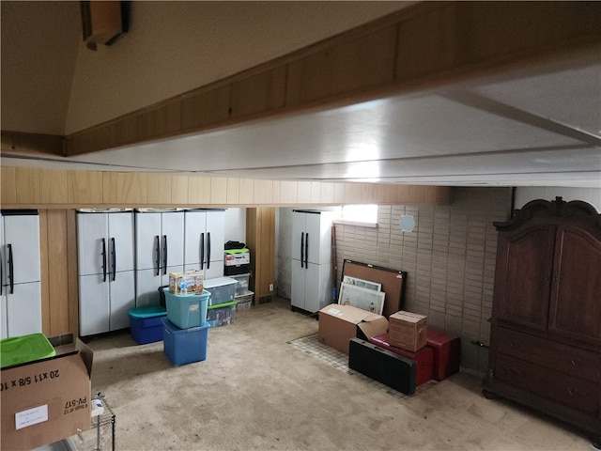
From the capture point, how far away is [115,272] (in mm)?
5188

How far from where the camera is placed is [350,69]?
29 cm

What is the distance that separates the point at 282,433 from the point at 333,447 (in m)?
0.46

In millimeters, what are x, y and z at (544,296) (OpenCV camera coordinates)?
(2197, 639, 3627)

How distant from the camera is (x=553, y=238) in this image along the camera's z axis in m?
3.55

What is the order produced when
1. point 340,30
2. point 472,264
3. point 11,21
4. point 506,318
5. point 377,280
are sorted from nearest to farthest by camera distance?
point 340,30 < point 11,21 < point 506,318 < point 472,264 < point 377,280

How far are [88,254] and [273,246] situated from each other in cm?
308

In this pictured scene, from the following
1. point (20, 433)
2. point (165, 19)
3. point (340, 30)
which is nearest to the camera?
point (340, 30)

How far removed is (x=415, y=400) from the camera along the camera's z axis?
4.00 meters

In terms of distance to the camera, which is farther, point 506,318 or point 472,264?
point 472,264

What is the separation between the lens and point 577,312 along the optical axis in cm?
344

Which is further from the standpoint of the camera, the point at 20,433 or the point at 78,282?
the point at 78,282

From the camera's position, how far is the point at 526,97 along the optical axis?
0.30 metres

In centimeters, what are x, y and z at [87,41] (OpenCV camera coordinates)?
(-35, -30, 65)

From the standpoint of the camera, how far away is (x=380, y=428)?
3.54 metres

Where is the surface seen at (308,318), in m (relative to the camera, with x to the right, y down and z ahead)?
(0.13, 1.47, 6.38)

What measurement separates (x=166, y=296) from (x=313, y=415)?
88.8 inches

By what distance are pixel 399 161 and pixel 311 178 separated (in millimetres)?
1303

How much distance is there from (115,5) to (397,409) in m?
4.04

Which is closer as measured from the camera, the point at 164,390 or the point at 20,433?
the point at 20,433

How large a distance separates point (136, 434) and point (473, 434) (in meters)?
2.86

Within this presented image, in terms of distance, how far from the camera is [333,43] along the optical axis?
31 centimetres

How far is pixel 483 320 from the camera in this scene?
4.61 meters
